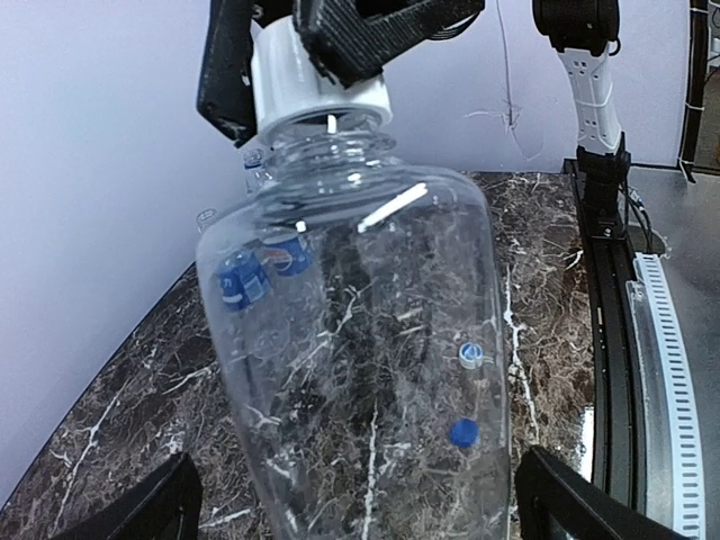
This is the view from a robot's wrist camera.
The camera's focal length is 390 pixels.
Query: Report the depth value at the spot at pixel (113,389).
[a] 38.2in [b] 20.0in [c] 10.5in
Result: b
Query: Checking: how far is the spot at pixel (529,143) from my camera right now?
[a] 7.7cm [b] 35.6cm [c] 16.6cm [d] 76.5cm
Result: d
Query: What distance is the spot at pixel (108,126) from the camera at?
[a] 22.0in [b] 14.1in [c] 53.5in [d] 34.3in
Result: a
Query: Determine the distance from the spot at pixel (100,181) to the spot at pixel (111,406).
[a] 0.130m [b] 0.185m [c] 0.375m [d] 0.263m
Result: c
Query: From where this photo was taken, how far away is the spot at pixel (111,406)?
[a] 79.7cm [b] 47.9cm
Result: b
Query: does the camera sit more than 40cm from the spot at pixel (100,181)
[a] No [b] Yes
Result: b
